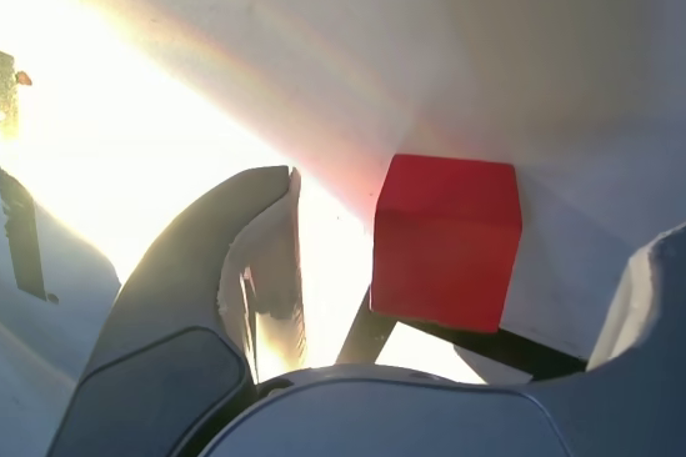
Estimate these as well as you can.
(1) For a two-finger grasp, how wide is the red cube? Answer in inches.
Solution: 1.6 inches
(2) At what distance from the camera does the red cube appear? Answer in inches.
Solution: 5.4 inches
